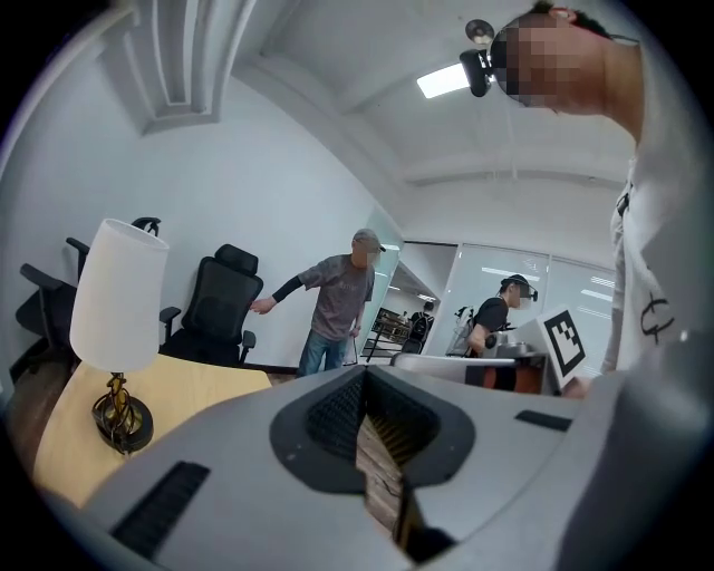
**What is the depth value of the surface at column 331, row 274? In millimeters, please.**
1177 millimeters

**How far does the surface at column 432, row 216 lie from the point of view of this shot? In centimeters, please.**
231 centimeters

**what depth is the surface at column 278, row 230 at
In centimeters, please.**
142 centimeters

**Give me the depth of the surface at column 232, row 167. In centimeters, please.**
102 centimeters

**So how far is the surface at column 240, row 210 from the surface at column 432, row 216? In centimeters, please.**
240 centimeters

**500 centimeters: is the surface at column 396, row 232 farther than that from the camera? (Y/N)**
N

